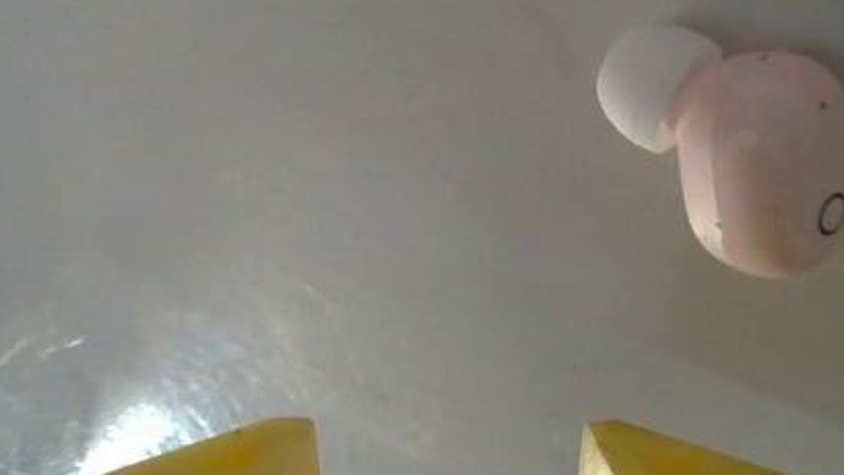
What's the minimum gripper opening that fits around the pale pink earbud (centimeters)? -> 1.6 cm.
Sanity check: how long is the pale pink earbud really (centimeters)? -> 2.6 cm.
